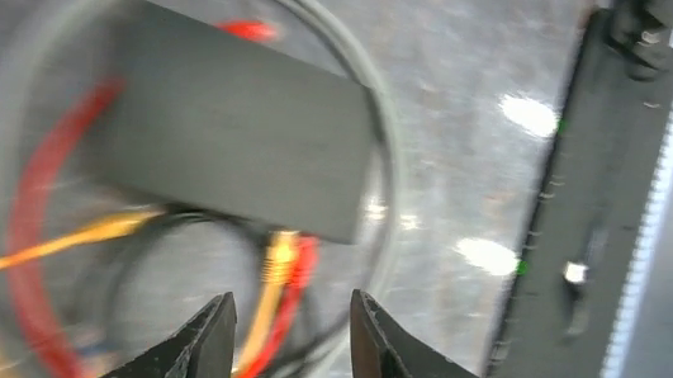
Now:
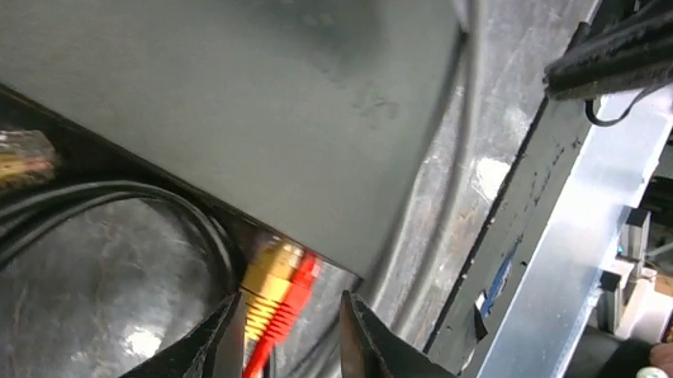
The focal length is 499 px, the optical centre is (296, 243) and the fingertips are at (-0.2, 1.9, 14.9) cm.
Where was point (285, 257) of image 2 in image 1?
[286, 237]
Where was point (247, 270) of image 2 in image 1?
[265, 249]
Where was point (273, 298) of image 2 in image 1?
[283, 260]
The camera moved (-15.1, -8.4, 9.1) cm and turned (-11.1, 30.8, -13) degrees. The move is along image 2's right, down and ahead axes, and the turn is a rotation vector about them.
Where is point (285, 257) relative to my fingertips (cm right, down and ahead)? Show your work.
Same point in image 1: (286, 237)
Lens distortion: small
With the camera's turn undone = (286, 237) rotated by (11.1, -30.8, 13) degrees = (-3, 89)
Disparity in x = -3 - 285 = -288 px
Pixels from centre = -3 - 296 = -299 px
Depth = (focal length * move right - pixels from centre * move ahead) / disparity = (499 * (-15.1) - (-299) * 9.1) / (-288) = (-7534.9 - (-2720.9)) / (-288) = -4814 / (-288) = 16.7 cm
Right of the camera = (x - centre x) * depth / focal length = (285 - 296) * 16.7 / 499 = -0.4 cm
Down from the camera = (y - centre y) * depth / focal length = (257 - 243) * 16.7 / 499 = 0.5 cm
From the fingertips = (right, down, depth) - fingertips = (-0.4, 0.5, 16.7) - (-0.2, 1.9, 14.9) = (-0.2, -1.4, 1.8) cm
Between the fingers? no
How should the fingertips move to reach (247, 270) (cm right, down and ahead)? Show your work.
Same point in image 1: (265, 249)
Lens distortion: small
With the camera's turn undone = (265, 249) rotated by (11.1, -30.8, 13) degrees = (-35, 96)
Disparity in x = -35 - 247 = -282 px
Pixels from centre = -35 - 296 = -331 px
Depth = (focal length * move right - pixels from centre * move ahead) / disparity = (499 * (-15.1) - (-331) * 9.1) / (-282) = (-7534.9 - (-3012.1)) / (-282) = -4522.8 / (-282) = 16.0 cm
Right of the camera = (x - centre x) * depth / focal length = (247 - 296) * 16.0 / 499 = -1.6 cm
Down from the camera = (y - centre y) * depth / focal length = (270 - 243) * 16.0 / 499 = 0.9 cm
From the fingertips = (right, down, depth) - fingertips = (-1.6, 0.9, 16.0) - (-0.2, 1.9, 14.9) = (-1.4, -1.0, 1.1) cm
Between the fingers? maybe
